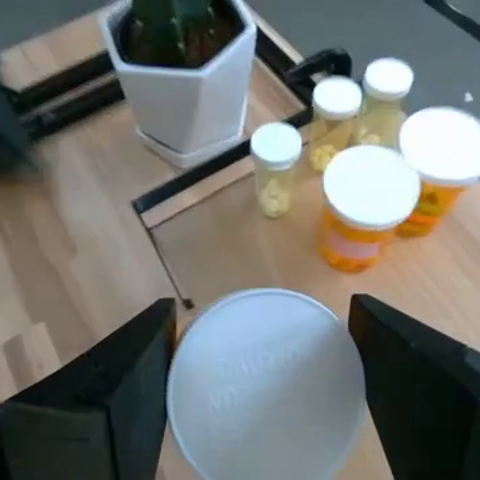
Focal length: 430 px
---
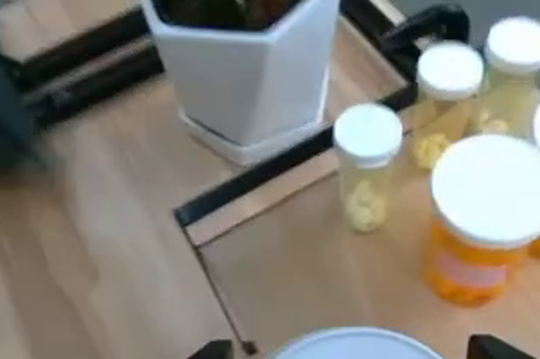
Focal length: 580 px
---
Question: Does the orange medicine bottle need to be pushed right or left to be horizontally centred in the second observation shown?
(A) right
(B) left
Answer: B

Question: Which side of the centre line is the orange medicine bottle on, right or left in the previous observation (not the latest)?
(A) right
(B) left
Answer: A

